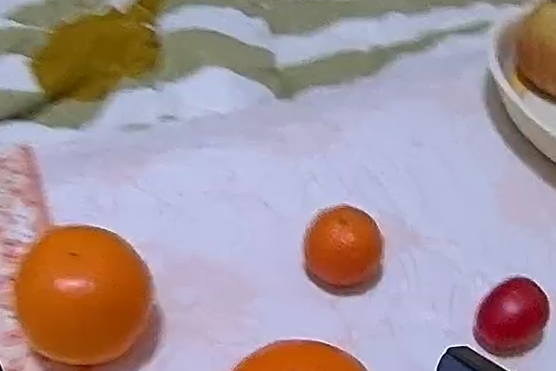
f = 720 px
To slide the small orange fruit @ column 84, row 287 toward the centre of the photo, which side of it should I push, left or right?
Left

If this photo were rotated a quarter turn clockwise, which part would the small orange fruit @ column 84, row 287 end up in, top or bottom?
Top

